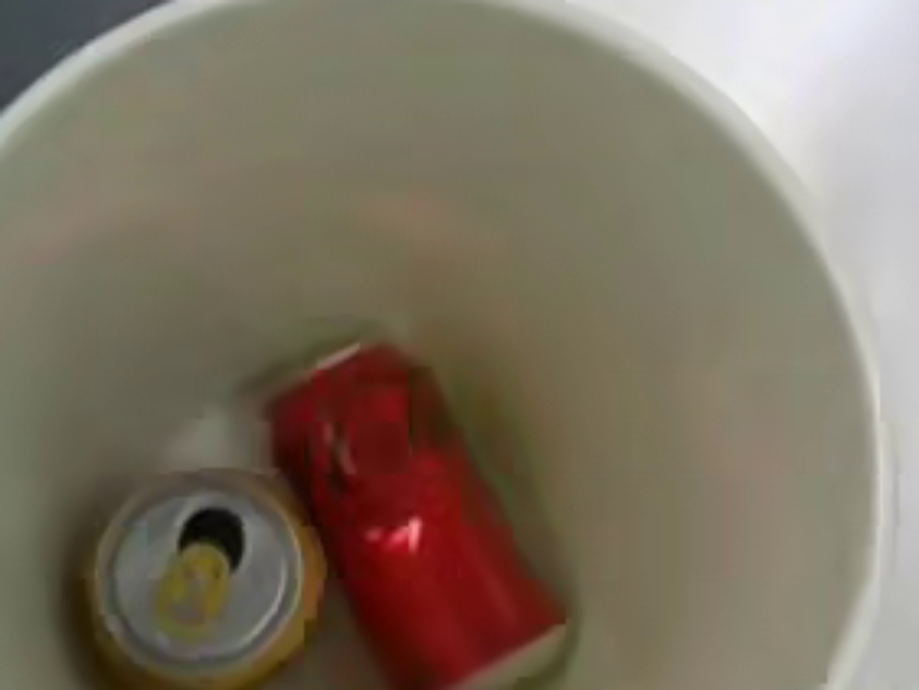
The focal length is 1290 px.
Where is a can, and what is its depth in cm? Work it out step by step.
Position in the image: (381, 469)
Endpoints: (328, 356), (498, 688)
Size in the image = √((498 − 328)² + (688 − 356)²) = 373 px
Physical size ≈ 11.5 cm
Depth = focal length × physical size / size in the image = 1290 × 11.5 / 373 = 39.8 cm
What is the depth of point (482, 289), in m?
0.385
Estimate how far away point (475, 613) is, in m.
0.368
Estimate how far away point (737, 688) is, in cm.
29.3
